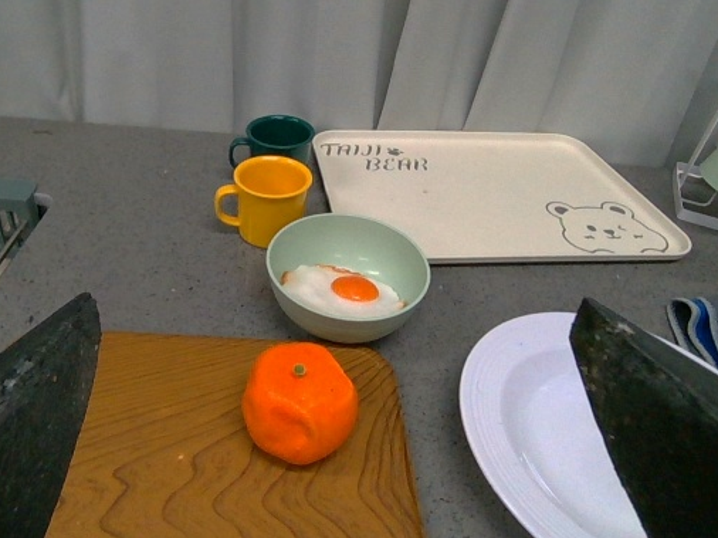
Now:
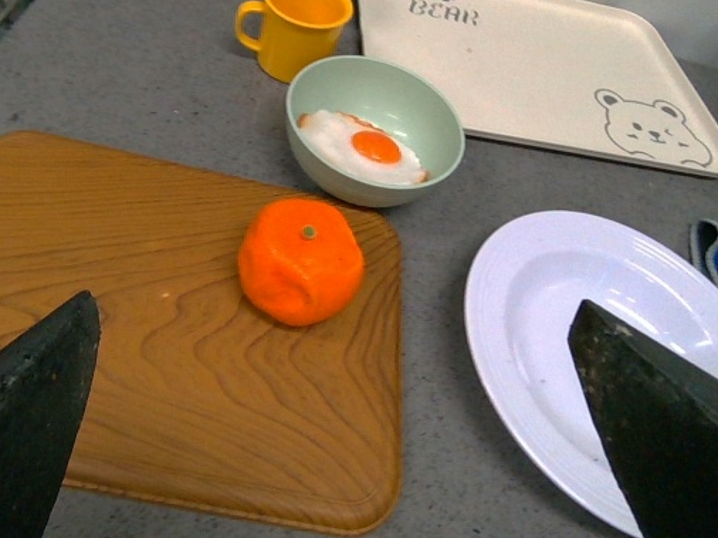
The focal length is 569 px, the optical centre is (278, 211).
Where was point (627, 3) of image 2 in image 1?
[554, 127]
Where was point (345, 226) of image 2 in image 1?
[332, 360]
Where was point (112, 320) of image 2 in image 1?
[133, 489]
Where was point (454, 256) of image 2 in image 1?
[448, 375]
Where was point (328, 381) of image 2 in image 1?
[346, 515]
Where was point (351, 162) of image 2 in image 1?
[334, 306]
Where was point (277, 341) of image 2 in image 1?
[291, 484]
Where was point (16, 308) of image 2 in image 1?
hidden
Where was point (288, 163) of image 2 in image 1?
[279, 318]
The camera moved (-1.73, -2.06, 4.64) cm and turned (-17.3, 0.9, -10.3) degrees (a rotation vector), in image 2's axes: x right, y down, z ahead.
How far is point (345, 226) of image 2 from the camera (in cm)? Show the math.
In image 1: (332, 360)
Lens distortion: small
Corrected for the turn = (332, 360) rotated by (17.3, -0.9, 10.3) degrees = (310, 192)
Shift in x = 310 − 345 = -35 px
Pixels from centre = 310 − 278 = 32 px
Depth = (focal length × move right − pixels from centre × move ahead) / shift = (569 × (-1.73) − 32 × 4.64) / (-35) = (-984.37 − 148.48) / (-35) = -1132.85 / (-35) = 32.4 cm
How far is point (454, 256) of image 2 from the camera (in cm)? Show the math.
In image 1: (448, 375)
Lens distortion: small
Corrected for the turn = (448, 375) rotated by (17.3, -0.9, 10.3) degrees = (415, 225)
Shift in x = 415 − 454 = -39 px
Pixels from centre = 415 − 278 = 137 px
Depth = (focal length × move right − pixels from centre × move ahead) / shift = (569 × (-1.73) − 137 × 4.64) / (-39) = (-984.37 − 635.68) / (-39) = -1620.05 / (-39) = 41.5 cm
